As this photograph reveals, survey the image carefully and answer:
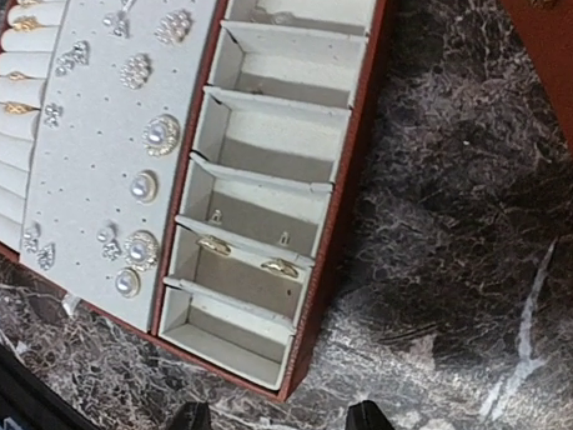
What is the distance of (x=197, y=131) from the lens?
15.1 centimetres

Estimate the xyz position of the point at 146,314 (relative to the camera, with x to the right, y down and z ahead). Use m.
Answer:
(-0.055, 0.039, 0.159)

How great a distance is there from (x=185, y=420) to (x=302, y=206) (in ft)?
0.307

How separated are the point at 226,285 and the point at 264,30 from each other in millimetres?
98

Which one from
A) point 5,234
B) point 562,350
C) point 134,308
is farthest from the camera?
point 5,234

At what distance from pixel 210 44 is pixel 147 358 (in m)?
0.144

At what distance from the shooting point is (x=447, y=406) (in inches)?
5.70

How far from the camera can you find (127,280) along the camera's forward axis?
15.9cm

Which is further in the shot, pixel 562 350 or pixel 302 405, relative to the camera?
pixel 302 405

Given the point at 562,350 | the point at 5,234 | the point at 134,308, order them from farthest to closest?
the point at 5,234 > the point at 134,308 > the point at 562,350

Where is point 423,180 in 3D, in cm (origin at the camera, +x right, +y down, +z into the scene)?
(4.8, -1.2, 14.5)

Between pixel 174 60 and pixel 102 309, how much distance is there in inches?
4.17

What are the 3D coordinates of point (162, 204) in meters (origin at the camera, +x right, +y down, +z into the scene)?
(-0.046, -0.004, 0.155)

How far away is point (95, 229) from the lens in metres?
0.167

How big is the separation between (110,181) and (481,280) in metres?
0.147

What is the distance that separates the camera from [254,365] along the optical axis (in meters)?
0.156

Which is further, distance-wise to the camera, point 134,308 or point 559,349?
point 134,308

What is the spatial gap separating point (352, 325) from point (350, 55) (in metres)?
0.098

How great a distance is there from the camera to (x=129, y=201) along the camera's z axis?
161mm

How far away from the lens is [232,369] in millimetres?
150

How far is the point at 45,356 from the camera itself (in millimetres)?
221

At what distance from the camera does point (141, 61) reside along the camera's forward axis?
0.154m

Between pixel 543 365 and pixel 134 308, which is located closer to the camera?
pixel 543 365
